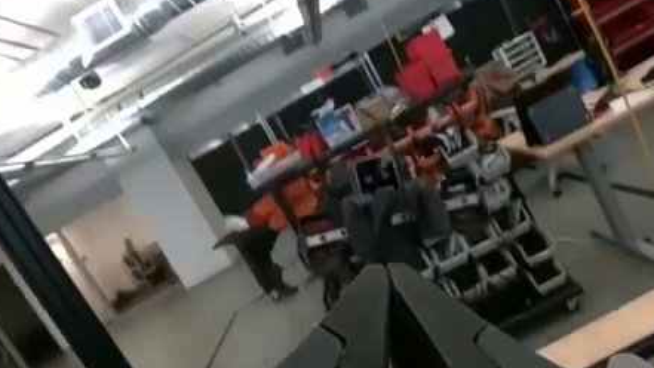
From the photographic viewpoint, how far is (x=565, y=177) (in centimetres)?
370.9

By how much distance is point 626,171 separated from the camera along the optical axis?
326.8cm

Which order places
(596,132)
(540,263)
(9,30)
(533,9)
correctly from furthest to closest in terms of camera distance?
(533,9), (9,30), (540,263), (596,132)

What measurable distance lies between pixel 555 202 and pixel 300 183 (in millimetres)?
1985

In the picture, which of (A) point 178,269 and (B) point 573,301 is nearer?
(B) point 573,301

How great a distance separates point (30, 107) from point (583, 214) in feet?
14.457

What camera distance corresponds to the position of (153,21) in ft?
12.415

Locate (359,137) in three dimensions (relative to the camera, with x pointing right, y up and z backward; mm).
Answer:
(154, 215, -2237)

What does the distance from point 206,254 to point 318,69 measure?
7.131 ft

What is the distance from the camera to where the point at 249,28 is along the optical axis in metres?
4.510

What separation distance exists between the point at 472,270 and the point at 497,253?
145 mm

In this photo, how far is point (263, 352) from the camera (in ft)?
12.106

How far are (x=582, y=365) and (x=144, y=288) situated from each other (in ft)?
16.274

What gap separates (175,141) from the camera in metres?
4.859

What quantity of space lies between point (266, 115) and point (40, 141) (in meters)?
2.036

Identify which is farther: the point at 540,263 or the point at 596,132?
the point at 540,263

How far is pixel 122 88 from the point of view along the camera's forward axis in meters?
4.675

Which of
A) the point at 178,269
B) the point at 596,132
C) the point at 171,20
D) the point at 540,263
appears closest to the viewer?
the point at 596,132

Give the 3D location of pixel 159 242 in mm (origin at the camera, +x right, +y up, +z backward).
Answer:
(-1728, -611, -4945)

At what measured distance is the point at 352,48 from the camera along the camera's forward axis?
4532 millimetres

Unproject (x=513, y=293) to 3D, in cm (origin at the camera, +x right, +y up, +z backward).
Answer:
(88.5, -51.8, -222.2)

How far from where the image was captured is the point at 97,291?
16.178 ft

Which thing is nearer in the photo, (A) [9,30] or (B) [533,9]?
(A) [9,30]
